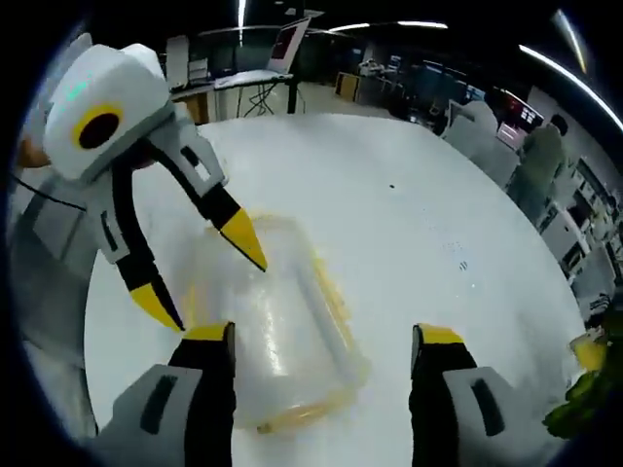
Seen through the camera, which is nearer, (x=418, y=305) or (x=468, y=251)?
(x=418, y=305)

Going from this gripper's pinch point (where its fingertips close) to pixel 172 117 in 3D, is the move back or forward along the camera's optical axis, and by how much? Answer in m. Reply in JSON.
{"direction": "back", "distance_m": 0.041}

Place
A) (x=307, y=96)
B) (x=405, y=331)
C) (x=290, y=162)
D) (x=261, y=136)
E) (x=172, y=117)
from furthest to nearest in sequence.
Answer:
(x=307, y=96), (x=261, y=136), (x=290, y=162), (x=405, y=331), (x=172, y=117)

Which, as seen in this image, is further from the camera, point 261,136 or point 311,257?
point 261,136

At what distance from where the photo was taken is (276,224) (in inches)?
11.35

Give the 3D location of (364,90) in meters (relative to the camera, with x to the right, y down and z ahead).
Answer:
(1.128, -3.638, 4.093)

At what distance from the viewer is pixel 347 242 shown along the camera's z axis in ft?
0.927

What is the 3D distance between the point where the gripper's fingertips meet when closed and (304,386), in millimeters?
97

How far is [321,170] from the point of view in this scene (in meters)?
0.399

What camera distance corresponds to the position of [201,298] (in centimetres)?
20.2

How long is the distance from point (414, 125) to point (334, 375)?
1.112m

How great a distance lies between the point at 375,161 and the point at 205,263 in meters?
0.421

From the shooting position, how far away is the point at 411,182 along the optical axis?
1.392ft

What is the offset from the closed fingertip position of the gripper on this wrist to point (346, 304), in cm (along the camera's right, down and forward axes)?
(1.9, 2.0, 9.6)

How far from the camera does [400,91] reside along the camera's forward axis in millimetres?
3930

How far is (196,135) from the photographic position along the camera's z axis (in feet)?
0.330

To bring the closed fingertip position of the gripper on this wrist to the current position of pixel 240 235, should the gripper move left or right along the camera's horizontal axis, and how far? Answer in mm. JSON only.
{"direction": "left", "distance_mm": 63}

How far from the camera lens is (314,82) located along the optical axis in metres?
4.203

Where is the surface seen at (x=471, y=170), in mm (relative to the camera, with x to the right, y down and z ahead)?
(588, -257, 605)

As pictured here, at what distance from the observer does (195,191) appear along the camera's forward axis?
110 millimetres

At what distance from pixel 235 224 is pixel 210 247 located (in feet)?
0.503

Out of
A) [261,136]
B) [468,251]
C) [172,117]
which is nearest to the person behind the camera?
[172,117]

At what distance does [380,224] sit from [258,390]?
0.924ft

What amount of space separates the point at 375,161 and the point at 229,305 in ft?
1.438

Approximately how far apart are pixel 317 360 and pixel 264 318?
0.071 metres

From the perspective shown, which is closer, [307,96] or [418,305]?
[418,305]

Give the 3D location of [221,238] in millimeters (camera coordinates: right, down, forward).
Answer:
(-133, 2, 260)
